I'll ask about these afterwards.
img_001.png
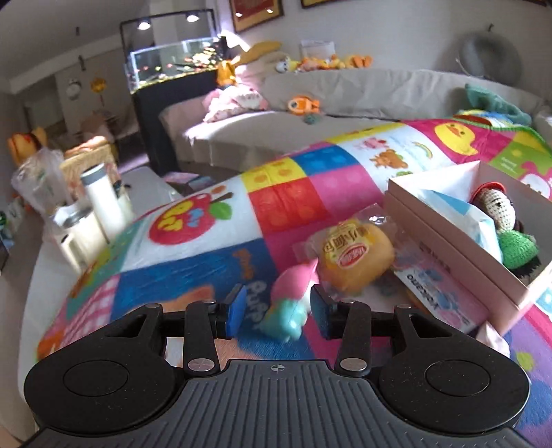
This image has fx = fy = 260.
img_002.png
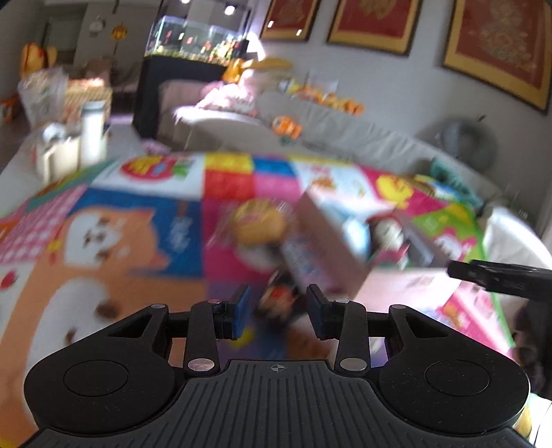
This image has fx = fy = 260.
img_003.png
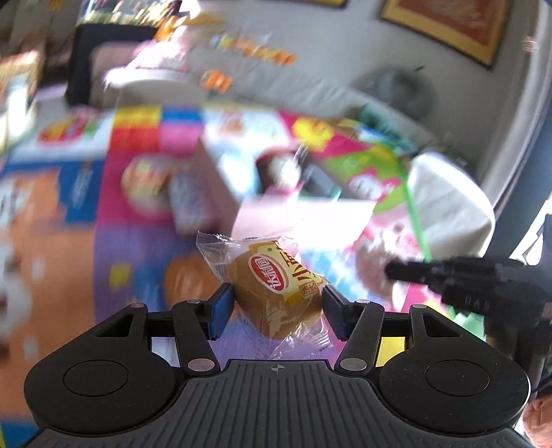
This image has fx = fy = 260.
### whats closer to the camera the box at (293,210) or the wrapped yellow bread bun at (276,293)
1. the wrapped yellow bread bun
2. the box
1. the wrapped yellow bread bun

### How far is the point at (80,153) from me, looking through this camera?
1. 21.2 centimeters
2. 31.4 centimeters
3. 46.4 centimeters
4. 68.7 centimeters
2. 31.4 centimeters

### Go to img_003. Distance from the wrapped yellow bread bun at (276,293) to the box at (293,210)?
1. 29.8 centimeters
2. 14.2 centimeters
2. 14.2 centimeters

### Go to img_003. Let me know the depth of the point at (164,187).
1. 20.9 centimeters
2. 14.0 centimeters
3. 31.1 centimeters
3. 31.1 centimeters

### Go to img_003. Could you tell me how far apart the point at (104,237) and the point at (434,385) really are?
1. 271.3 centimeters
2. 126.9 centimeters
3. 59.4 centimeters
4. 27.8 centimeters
4. 27.8 centimeters

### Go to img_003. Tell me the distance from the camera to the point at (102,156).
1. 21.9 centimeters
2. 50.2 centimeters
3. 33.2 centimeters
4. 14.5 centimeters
3. 33.2 centimeters

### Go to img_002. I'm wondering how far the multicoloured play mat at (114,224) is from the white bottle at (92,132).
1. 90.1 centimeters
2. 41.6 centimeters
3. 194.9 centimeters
2. 41.6 centimeters

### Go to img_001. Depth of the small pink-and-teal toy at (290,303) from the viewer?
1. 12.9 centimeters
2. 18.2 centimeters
2. 18.2 centimeters

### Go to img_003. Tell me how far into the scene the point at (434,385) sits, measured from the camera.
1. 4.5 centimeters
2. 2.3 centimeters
1. 4.5 centimeters

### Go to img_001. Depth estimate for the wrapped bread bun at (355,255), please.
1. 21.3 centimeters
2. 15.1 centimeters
1. 21.3 centimeters

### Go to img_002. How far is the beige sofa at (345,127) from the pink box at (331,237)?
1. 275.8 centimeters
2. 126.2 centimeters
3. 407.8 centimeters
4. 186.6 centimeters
2. 126.2 centimeters

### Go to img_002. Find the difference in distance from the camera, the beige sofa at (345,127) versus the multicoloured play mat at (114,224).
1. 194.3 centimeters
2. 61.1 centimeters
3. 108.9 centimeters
3. 108.9 centimeters

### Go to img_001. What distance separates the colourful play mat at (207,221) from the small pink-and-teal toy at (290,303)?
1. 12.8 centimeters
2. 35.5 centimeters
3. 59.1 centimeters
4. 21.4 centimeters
4. 21.4 centimeters

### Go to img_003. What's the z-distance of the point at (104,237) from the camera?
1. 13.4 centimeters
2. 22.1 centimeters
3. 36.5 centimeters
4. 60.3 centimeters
2. 22.1 centimeters

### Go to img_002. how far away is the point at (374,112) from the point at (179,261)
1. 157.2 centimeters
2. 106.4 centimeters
1. 157.2 centimeters

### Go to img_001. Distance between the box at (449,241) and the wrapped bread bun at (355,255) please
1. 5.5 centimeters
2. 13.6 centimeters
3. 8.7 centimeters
3. 8.7 centimeters

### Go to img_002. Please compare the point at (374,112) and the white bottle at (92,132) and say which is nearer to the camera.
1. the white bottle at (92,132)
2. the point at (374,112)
1. the white bottle at (92,132)

